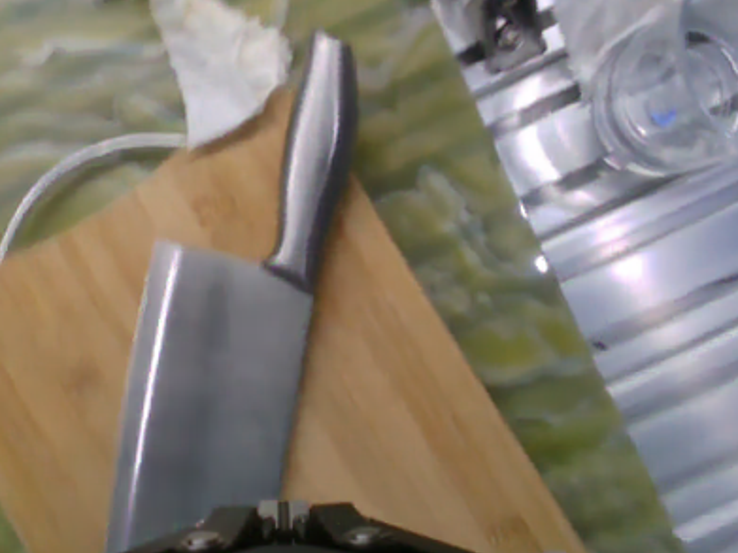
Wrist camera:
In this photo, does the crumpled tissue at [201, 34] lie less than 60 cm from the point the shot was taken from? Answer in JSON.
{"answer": true}
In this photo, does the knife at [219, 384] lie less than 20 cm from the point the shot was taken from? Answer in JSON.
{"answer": false}
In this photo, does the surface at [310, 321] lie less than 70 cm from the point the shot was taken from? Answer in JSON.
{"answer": true}
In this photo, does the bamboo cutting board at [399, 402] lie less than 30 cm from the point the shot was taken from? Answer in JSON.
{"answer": false}
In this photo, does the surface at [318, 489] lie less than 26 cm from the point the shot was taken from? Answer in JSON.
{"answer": false}
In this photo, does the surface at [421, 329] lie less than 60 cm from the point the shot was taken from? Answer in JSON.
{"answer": true}
